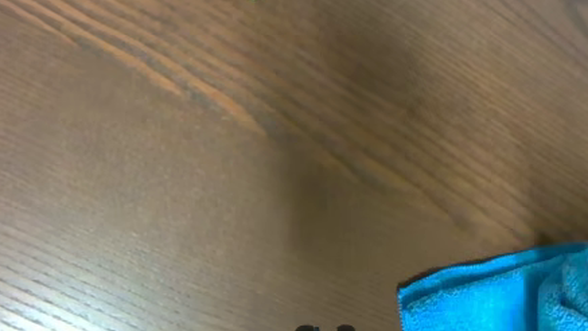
<question>Calculate the distance from point (532, 245) to point (102, 49).
A: 0.186 meters B: 0.096 meters C: 0.702 meters D: 0.361 meters</question>
<answer>D</answer>
<question>Could you estimate how far point (333, 275) is from the camera?
A: 0.645 meters B: 0.311 meters</question>
<answer>B</answer>
<question>Guess how far point (102, 49) is from the lens.
A: 0.303 meters B: 0.149 meters</question>
<answer>A</answer>
<question>How far does point (412, 198) lie from the point of view of this shot?
A: 0.335 meters B: 0.158 meters</question>
<answer>A</answer>
<question>For point (411, 136) and point (61, 62), which is farther from the camera?
A: point (61, 62) B: point (411, 136)</question>
<answer>B</answer>
<question>Checking: how far is point (532, 245) from my camera right now?
A: 0.148 meters B: 0.352 meters C: 0.229 meters D: 0.543 meters</question>
<answer>B</answer>
